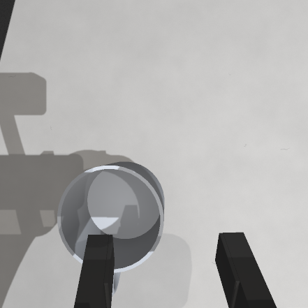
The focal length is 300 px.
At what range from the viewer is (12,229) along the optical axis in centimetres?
34.8

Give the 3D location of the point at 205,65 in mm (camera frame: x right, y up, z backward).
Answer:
(57, 97, -338)

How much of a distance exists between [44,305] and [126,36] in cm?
32.4

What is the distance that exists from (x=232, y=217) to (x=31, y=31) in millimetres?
311

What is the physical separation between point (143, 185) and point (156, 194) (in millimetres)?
89

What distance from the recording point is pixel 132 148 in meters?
0.342

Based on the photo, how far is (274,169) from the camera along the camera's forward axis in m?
0.336

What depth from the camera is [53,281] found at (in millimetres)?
347

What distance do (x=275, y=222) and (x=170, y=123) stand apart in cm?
15.7

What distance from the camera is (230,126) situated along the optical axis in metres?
0.337

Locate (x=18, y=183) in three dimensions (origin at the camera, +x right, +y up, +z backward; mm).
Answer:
(-159, -34, -347)

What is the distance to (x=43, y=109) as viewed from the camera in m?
0.345

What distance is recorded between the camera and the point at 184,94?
0.339 metres

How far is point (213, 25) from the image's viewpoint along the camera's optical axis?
1.105 feet

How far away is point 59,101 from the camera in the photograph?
34.4 cm

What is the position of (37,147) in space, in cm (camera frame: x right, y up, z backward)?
(-13.5, 0.8, -34.6)
